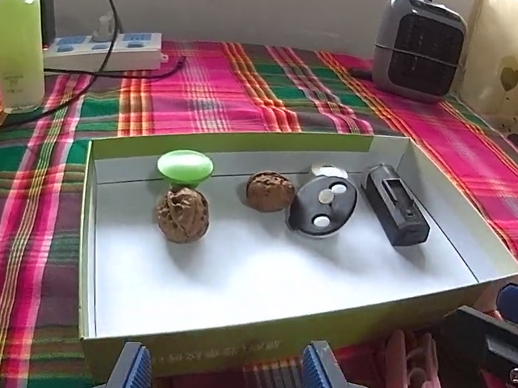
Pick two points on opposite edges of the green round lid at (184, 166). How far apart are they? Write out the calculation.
Real size ≈ 3.3 cm
Endpoints: (156, 162), (212, 171)
Apparent size = √((212 − 156)² + (171 − 162)²) = 57 px
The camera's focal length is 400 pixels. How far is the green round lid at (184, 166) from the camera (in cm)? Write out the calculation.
Depth = focal length × real size ÷ apparent size = 400 × 3.3 ÷ 57 = 23.2 cm
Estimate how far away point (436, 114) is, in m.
0.435
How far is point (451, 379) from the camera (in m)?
0.179
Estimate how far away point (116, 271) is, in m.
0.205
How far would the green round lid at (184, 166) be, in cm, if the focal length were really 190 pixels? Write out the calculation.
Depth = focal length × real size ÷ apparent size = 190 × 3.3 ÷ 57 = 11.0 cm
